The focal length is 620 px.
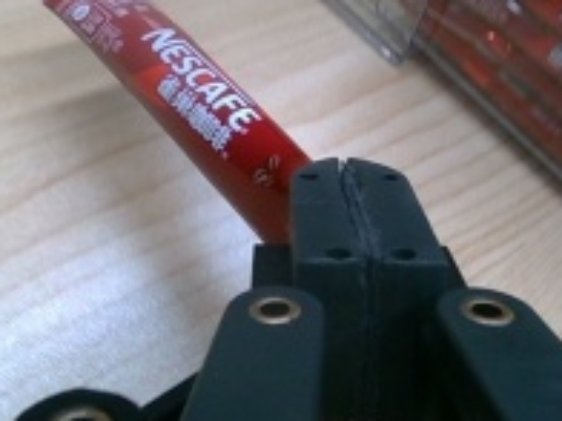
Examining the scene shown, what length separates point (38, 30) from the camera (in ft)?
0.623

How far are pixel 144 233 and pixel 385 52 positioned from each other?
10.9 cm

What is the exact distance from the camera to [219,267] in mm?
156

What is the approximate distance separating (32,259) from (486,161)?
0.136m

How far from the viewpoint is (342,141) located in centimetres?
18.9

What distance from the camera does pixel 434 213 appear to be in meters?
0.181

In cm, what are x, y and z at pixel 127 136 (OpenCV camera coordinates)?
(-4.3, -2.1, 17.3)

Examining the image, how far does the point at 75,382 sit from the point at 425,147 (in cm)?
12.2

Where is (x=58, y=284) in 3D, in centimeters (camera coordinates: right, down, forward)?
(-5.2, 1.7, 14.5)

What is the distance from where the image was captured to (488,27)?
186 millimetres

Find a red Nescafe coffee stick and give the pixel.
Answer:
(193, 107)

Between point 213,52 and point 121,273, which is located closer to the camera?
point 121,273

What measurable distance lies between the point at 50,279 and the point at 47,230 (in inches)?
0.54

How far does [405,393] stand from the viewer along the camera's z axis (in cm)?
8.2

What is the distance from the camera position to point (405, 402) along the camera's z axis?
0.082 meters

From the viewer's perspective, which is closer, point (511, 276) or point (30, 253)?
point (30, 253)

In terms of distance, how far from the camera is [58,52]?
0.186 m

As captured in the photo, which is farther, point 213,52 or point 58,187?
point 213,52
